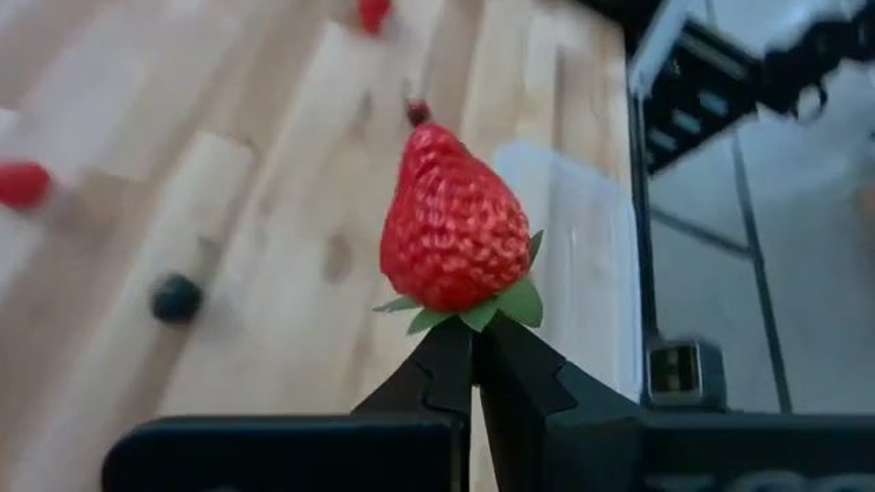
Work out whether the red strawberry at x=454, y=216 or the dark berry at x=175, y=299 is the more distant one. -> The dark berry
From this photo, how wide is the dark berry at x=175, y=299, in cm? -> Roughly 2.3 cm
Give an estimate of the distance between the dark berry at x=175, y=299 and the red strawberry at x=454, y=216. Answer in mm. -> Roughly 202 mm
